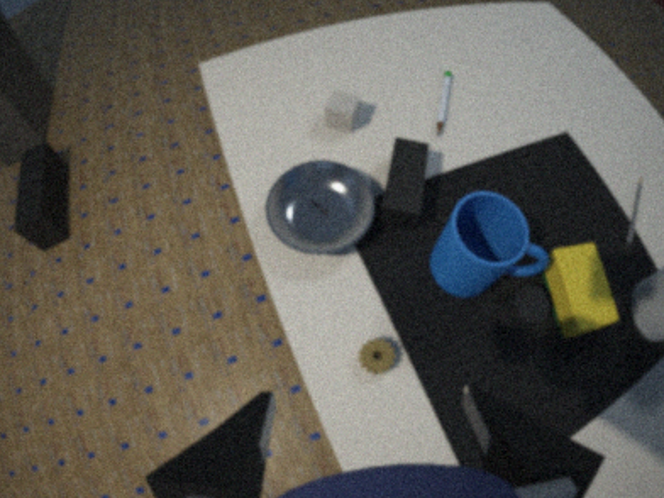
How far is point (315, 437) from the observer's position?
1118 millimetres

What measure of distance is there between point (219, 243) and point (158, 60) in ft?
4.383

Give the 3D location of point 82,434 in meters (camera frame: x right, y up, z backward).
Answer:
(-0.950, -0.690, -1.103)

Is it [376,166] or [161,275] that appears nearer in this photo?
[376,166]

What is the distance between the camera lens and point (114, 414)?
1.142m

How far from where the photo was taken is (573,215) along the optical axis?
40.1cm

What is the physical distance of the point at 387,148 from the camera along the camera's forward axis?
0.444 meters

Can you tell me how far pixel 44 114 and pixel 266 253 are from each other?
7.373 feet

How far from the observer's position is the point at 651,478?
26.8cm

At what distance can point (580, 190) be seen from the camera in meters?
0.416

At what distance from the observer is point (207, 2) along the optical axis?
7.044 feet

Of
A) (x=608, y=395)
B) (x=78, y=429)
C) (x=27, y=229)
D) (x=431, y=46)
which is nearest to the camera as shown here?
(x=608, y=395)

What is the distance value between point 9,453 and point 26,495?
0.197 metres

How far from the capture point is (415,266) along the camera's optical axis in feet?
1.248

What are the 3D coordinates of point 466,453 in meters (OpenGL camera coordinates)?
(0.125, -0.190, -0.304)

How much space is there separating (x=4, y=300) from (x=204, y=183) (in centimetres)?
115.1

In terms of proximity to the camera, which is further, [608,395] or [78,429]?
[78,429]
